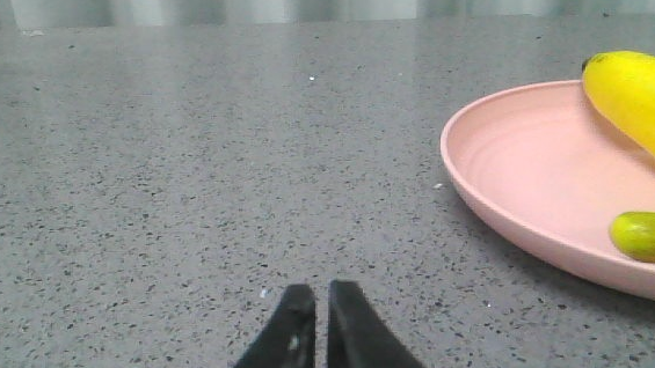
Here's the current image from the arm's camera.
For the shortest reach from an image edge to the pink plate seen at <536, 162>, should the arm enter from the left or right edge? right
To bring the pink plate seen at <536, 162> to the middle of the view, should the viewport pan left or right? right
